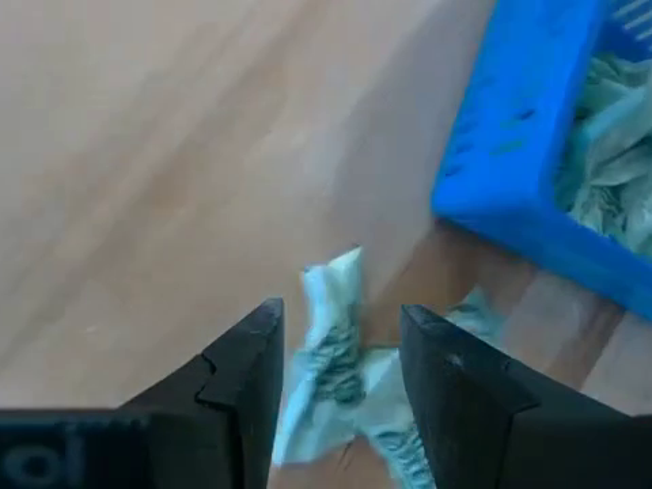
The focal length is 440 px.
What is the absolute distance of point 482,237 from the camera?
0.14 metres

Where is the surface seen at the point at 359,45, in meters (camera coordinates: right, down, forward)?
(0.009, -0.056, 0.125)

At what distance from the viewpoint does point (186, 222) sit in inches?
4.28

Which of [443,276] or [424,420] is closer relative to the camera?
[424,420]

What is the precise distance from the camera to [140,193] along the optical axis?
0.10 m

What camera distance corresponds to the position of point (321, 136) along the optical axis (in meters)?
0.12

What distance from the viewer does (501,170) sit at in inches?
4.00

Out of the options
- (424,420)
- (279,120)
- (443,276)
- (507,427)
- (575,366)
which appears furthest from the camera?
(575,366)

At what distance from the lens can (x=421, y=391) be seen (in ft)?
0.30

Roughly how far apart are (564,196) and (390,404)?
0.07 m

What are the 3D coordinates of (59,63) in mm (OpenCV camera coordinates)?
(-61, -41, 98)

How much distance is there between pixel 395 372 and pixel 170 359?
59mm

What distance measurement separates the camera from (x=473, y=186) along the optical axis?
4.33 inches

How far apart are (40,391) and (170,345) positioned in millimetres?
30

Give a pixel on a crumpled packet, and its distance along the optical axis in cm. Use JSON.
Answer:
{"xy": [338, 359], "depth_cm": 11.6}

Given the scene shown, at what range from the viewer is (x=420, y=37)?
132 mm

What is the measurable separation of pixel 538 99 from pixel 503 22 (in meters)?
0.05

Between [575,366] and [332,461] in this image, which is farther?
[575,366]
